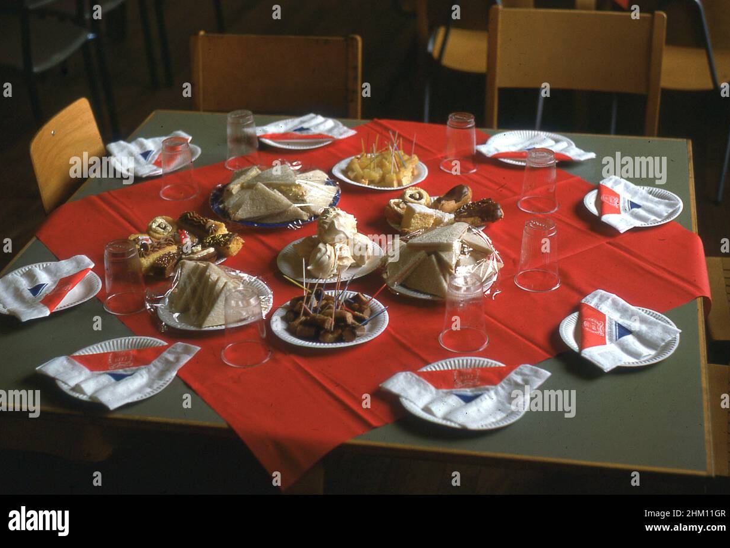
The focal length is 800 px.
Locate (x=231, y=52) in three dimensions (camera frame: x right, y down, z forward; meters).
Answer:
(-0.43, -0.72, 2.58)

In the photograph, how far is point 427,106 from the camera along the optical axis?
352 cm

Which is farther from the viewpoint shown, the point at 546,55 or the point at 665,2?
the point at 665,2

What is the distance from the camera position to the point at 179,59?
5.05 metres

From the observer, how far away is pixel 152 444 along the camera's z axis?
219 cm

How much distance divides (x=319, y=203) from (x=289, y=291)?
34cm

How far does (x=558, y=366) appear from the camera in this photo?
136 centimetres

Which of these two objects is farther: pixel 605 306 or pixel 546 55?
pixel 546 55

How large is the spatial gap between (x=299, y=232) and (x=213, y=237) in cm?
21

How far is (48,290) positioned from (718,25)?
2882mm

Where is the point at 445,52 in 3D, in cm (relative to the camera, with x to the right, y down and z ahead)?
(36, -98, 352)

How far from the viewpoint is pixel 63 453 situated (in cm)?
172

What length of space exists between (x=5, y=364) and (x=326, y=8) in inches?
191

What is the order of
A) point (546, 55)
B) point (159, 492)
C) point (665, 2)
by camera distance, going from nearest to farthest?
point (159, 492), point (546, 55), point (665, 2)

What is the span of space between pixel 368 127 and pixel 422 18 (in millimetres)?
1247

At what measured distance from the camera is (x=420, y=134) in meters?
2.29

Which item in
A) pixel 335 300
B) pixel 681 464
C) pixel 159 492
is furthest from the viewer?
pixel 159 492

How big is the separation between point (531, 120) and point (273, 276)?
9.35ft

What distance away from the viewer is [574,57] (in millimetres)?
2492

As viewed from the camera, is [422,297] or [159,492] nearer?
[422,297]

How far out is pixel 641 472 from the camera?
3.76ft

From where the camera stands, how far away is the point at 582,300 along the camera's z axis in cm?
151
